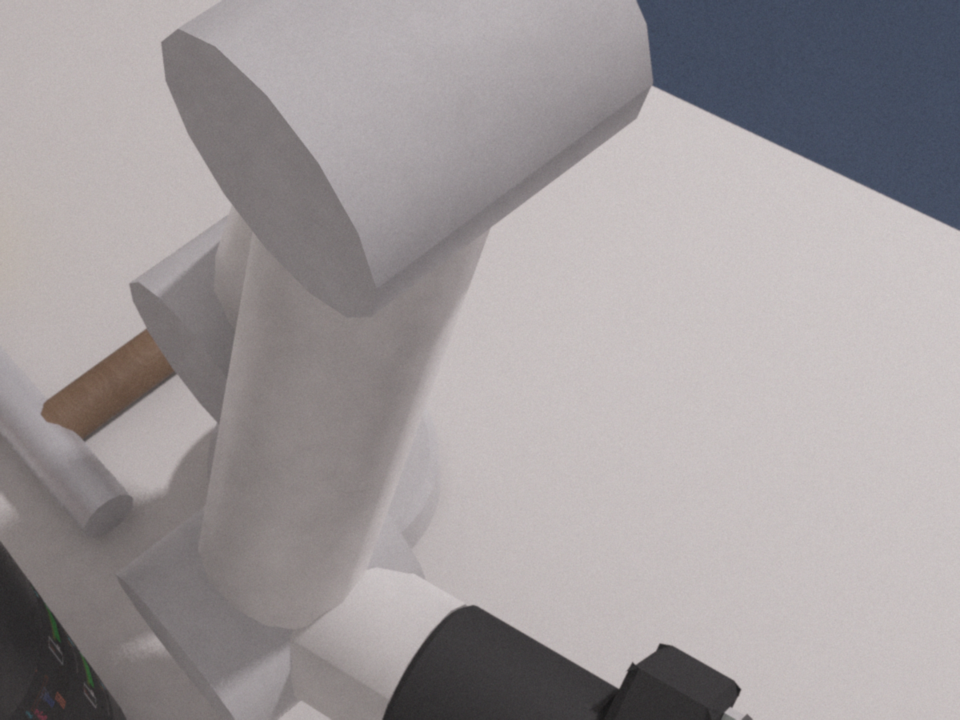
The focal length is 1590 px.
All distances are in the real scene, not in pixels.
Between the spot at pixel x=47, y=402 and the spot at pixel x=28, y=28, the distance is 25 centimeters.
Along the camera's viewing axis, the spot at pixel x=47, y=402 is 75 centimeters out.
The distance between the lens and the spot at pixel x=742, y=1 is 195 centimeters.
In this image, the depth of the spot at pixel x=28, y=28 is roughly 89 centimeters.
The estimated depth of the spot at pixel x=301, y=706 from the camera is 70 centimeters.
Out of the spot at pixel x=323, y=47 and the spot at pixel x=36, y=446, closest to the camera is the spot at pixel x=323, y=47.
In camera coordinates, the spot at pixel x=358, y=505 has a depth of 50 centimeters.
